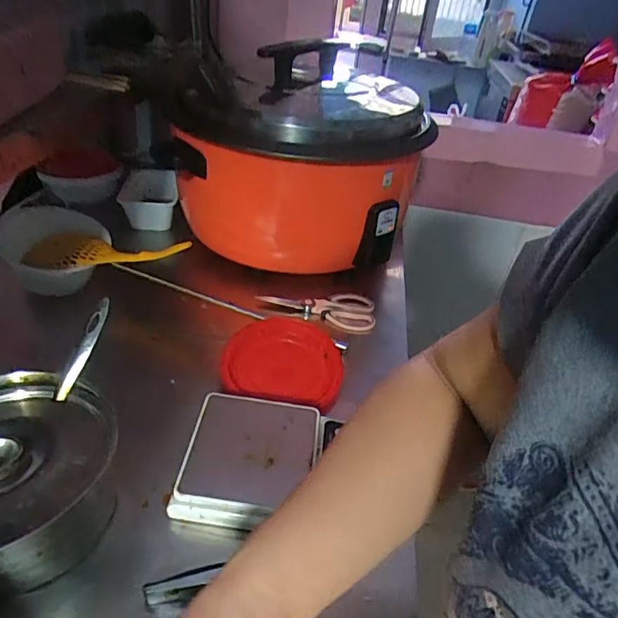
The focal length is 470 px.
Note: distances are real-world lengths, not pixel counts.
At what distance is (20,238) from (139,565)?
51.5 cm

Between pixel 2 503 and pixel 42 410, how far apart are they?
0.372 ft

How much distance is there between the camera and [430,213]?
3.739 feet

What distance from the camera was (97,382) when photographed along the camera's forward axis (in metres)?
0.61

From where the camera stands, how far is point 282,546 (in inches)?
10.98

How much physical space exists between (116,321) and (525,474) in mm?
693

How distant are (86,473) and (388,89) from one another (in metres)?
0.99

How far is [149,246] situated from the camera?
3.366 ft

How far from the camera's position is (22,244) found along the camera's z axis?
0.71m

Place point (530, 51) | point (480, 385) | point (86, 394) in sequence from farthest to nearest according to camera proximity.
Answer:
1. point (530, 51)
2. point (86, 394)
3. point (480, 385)

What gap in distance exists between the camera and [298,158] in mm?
697

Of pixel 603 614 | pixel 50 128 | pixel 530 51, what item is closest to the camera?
pixel 603 614

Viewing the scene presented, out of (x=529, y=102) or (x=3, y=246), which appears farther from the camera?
(x=529, y=102)

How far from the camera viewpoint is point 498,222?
1.17 meters

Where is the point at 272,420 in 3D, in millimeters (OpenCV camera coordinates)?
(-44, 132, 562)

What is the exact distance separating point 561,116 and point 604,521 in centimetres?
170.1

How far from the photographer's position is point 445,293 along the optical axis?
1327 millimetres

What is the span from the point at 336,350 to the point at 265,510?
281 millimetres

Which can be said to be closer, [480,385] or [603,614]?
[603,614]

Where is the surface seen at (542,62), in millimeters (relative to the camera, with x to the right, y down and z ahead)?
(889, -939, 1807)

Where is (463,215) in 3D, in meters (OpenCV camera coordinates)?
(0.369, -0.223, 1.137)

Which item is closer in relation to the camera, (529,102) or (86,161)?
(86,161)

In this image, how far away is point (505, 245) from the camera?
1.22 meters
